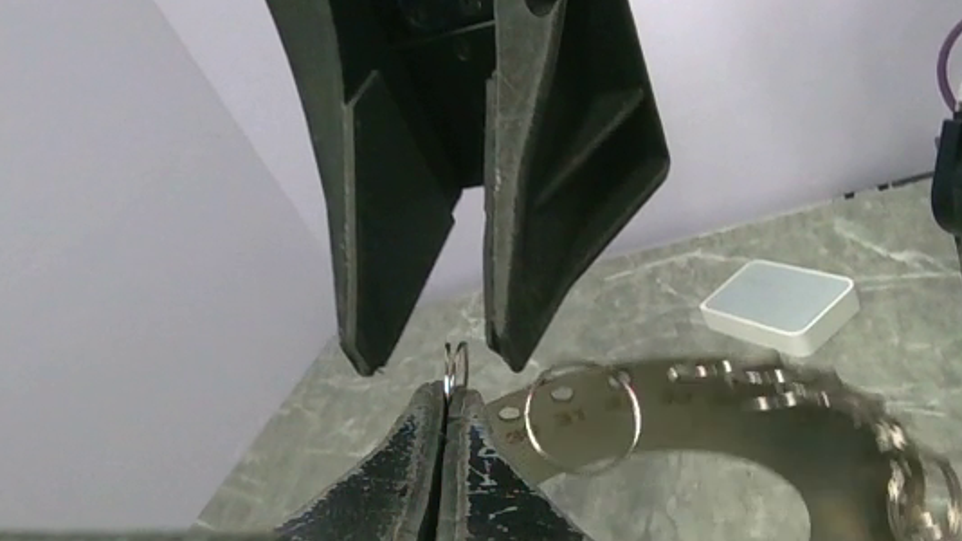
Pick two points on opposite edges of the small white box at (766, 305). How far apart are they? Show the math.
Actual size ≈ 10.5 cm
Opposite edges: (714, 294), (845, 322)
Apparent size = √((845 - 714)² + (322 - 294)²) = 134 px
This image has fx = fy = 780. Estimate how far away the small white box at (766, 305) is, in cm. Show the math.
Depth = focal length × actual size / apparent size = 780 × 10.5 / 134 = 61.1 cm
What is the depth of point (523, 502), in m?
0.09
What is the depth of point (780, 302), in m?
0.59
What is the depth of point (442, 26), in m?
0.20
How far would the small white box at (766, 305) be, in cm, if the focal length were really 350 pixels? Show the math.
Depth = focal length × actual size / apparent size = 350 × 10.5 / 134 = 27.4 cm
